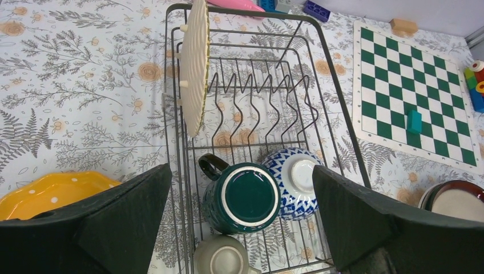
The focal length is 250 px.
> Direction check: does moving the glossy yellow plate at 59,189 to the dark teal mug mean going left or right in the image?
Right
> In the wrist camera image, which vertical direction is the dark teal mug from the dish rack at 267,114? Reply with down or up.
Down
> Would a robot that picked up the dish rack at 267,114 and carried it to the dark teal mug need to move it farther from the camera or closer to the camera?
Closer
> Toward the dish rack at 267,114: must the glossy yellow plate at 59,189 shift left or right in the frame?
Right
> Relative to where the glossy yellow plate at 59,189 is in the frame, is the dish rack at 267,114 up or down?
Up
